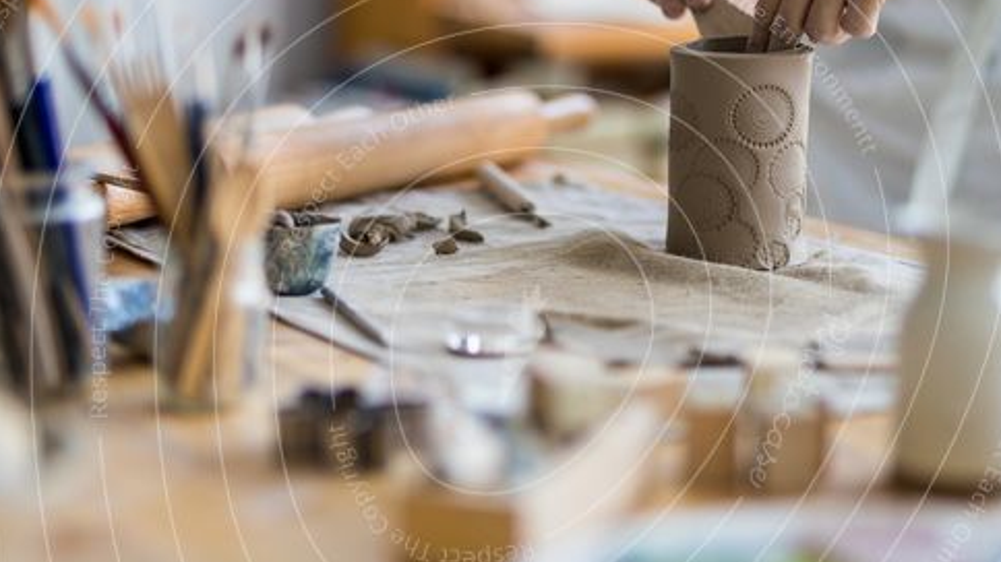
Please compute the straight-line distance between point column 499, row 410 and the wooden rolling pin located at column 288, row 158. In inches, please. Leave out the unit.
10.3
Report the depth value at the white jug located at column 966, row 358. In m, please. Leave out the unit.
1.171
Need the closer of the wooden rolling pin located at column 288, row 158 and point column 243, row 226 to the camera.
point column 243, row 226
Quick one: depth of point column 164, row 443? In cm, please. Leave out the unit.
114.6
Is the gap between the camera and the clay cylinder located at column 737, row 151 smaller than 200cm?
Yep.
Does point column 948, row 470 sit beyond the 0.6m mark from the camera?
Yep.
